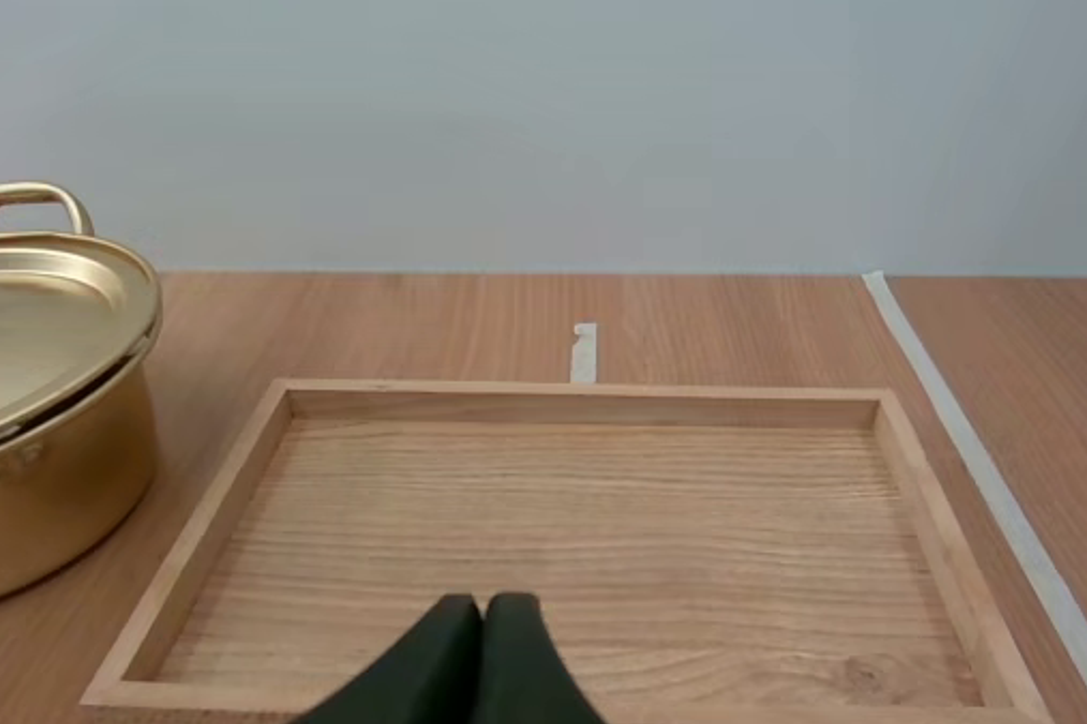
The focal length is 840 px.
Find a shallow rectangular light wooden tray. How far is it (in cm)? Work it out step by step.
Pixel: (749, 564)
Edges: (163, 565), (986, 590)
Apparent size = sqrt((986 - 163)^2 + (590 - 565)^2) = 823 px
Real size ≈ 25.7 cm
Distance from the camera = focal length * real size / apparent size = 840 * 25.7 / 823 = 26.2 cm
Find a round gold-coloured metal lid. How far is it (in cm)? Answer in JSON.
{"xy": [39, 311], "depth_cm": 30.3}
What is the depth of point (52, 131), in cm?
44.3
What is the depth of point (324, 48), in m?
0.412
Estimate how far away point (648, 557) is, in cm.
28.8
